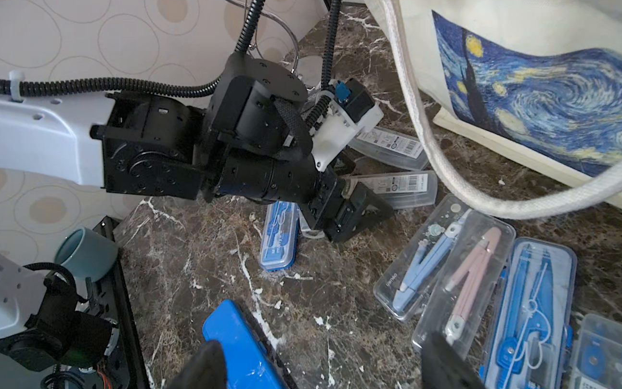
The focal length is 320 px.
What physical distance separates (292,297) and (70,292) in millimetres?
314

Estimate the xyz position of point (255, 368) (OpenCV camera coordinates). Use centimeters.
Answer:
(-5.9, 17.4, 36.8)

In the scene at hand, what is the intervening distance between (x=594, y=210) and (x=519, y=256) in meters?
0.085

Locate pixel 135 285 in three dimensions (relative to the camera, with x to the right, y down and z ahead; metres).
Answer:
(-0.297, 0.141, 0.571)

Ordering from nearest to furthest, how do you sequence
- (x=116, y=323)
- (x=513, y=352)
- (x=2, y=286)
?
(x=513, y=352)
(x=2, y=286)
(x=116, y=323)

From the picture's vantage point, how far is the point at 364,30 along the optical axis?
25.38 inches

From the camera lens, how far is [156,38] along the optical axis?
2.103 feet

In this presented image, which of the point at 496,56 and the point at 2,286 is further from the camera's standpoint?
the point at 2,286

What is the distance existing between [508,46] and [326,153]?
176mm

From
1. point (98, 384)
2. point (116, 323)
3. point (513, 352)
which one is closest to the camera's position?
point (513, 352)

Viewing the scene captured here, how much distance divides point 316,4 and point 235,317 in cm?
71.8

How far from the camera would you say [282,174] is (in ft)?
0.943

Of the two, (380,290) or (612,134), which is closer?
(612,134)

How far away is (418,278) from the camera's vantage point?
1.095 feet

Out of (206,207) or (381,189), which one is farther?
(206,207)

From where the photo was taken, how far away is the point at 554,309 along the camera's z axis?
0.876 feet

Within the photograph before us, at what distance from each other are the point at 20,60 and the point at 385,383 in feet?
2.344

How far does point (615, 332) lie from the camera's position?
24.2cm

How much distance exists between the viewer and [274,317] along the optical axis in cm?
41.0

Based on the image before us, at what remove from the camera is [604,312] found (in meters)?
0.262

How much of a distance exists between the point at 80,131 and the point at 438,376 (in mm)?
249

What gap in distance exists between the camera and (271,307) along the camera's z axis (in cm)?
41.9

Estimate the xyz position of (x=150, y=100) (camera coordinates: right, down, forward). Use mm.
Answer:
(-121, -67, 245)
